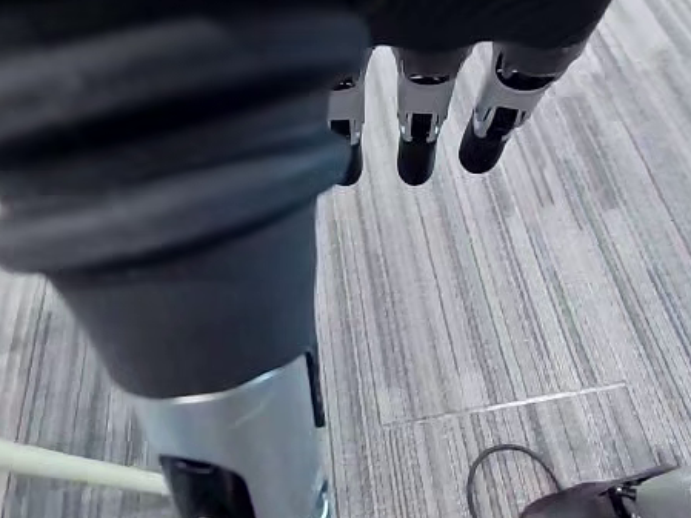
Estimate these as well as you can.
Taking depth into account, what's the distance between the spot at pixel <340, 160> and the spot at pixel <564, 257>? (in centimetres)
68.0
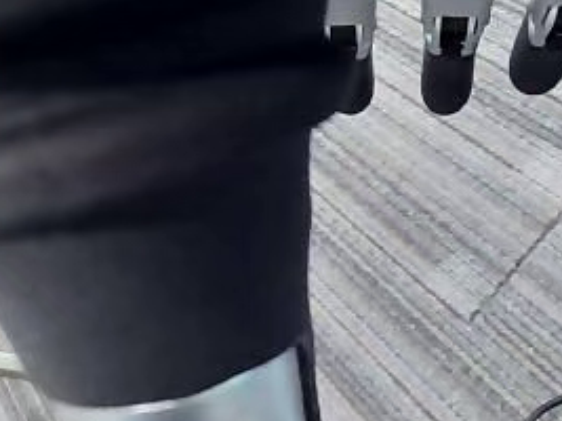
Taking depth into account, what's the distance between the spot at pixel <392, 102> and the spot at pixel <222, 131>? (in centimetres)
55.4
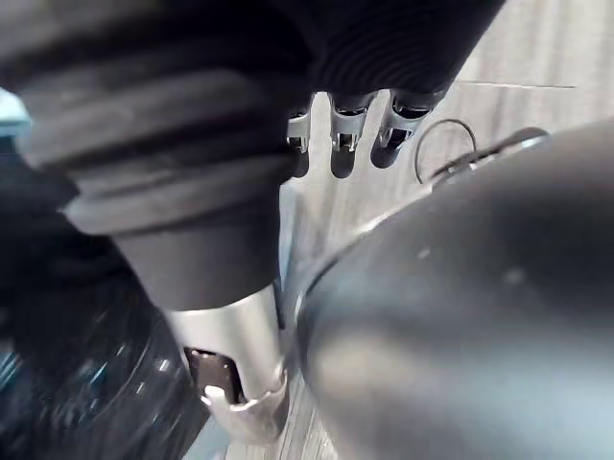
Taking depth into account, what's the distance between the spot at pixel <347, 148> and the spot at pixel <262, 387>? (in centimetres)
15.8
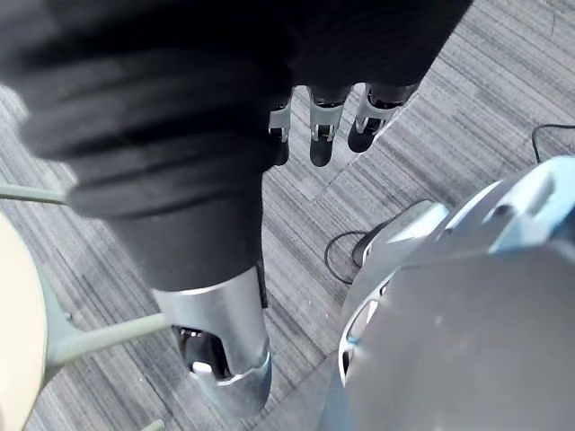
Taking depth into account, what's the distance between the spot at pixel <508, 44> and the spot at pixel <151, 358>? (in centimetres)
105.2
